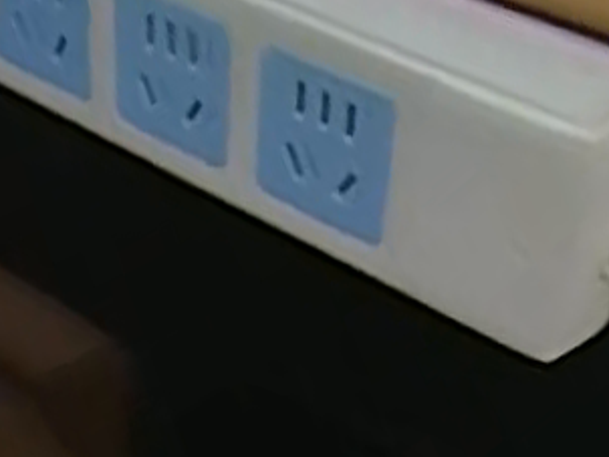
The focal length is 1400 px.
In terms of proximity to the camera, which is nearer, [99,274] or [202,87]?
[202,87]

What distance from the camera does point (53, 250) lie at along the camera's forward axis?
1119 millimetres

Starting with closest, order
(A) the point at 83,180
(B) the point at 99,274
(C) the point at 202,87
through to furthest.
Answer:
(C) the point at 202,87
(A) the point at 83,180
(B) the point at 99,274

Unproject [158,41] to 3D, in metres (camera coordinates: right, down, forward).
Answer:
(-0.030, -0.039, 0.291)

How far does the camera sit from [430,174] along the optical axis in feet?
0.883

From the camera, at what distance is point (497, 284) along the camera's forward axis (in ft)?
0.870

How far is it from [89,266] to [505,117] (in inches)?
35.84

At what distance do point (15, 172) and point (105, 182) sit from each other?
6.8 cm

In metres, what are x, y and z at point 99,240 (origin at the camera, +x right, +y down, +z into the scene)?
(-0.162, 0.010, 1.111)

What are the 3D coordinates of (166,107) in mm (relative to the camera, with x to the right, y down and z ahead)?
(-30, -26, 303)

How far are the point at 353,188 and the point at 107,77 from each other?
6.7 centimetres

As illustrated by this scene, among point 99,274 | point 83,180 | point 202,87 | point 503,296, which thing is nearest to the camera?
point 503,296

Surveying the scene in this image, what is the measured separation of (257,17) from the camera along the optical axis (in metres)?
0.276

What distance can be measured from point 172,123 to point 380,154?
0.053 metres

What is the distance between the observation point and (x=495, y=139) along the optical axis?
261 millimetres

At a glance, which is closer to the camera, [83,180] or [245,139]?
[245,139]

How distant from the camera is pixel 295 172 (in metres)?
0.283

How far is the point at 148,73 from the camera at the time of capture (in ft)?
0.989

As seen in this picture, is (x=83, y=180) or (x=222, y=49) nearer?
(x=222, y=49)

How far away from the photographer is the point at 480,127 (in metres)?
0.262

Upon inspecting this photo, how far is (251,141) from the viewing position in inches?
11.35

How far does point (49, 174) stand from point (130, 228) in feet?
0.326
